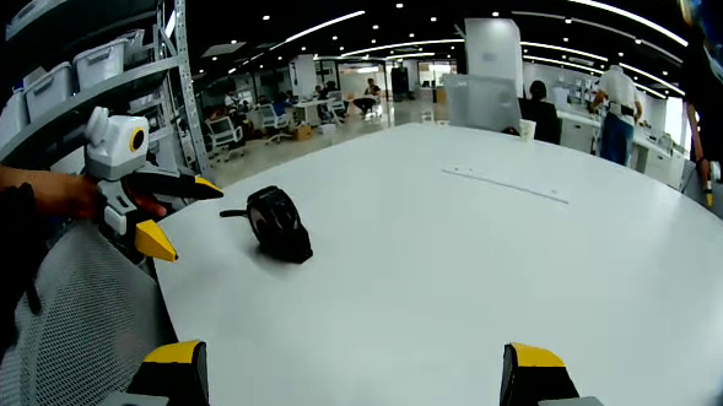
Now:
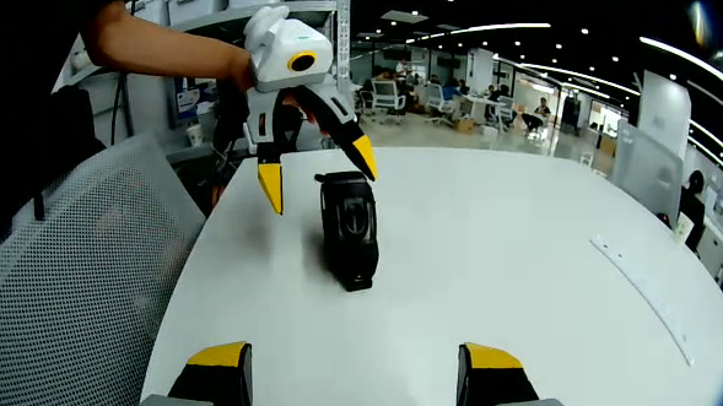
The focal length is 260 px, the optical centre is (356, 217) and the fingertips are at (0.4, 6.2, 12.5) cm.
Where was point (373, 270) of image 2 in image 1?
[309, 243]
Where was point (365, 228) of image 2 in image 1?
[293, 218]
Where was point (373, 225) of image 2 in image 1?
[297, 214]
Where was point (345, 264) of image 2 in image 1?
[289, 248]
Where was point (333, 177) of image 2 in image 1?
[257, 194]
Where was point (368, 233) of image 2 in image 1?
[296, 221]
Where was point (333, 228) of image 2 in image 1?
[271, 228]
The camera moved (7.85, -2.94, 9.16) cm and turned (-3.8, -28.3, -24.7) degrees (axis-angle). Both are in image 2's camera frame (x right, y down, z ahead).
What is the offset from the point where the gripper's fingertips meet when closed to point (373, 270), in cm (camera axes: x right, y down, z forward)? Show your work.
In image 1: (309, 243)
Lens distortion: small
Corrected for the turn = (309, 243) rotated by (3.8, 28.3, 24.7) degrees = (433, 232)
Shift in x = 433 - 373 = 60 px
Pixels from centre = 433 - 356 = 77 px
Depth = (focal length * move right - pixels from centre * move ahead) / shift = (260 * 7.85 - 77 * 9.16) / 60 = (2041 - 705.32) / 60 = 1335.68 / 60 = 22.3 cm
Right of the camera = (x - centre x) * depth / focal length = (373 - 356) * 22.3 / 260 = 1.5 cm
Down from the camera = (y - centre y) * depth / focal length = (270 - 217) * 22.3 / 260 = 4.5 cm
From the fingertips = (right, down, depth) - fingertips = (1.5, 4.5, 22.3) - (0.4, 6.2, 12.5) = (1.1, -1.7, 9.8) cm
Between the fingers? no
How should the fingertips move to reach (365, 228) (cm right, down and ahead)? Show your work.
In image 1: (293, 218)
Lens distortion: small
Corrected for the turn = (293, 218) rotated by (3.8, 28.3, 24.7) degrees = (429, 202)
Shift in x = 429 - 365 = 64 px
Pixels from centre = 429 - 356 = 73 px
Depth = (focal length * move right - pixels from centre * move ahead) / shift = (260 * 7.85 - 73 * 9.16) / 64 = (2041 - 668.68) / 64 = 1372.32 / 64 = 21.4 cm
Right of the camera = (x - centre x) * depth / focal length = (365 - 356) * 21.4 / 260 = 0.7 cm
Down from the camera = (y - centre y) * depth / focal length = (228 - 217) * 21.4 / 260 = 0.9 cm
From the fingertips = (right, down, depth) - fingertips = (0.7, 0.9, 21.4) - (0.4, 6.2, 12.5) = (0.3, -5.3, 8.9) cm
Between the fingers? no
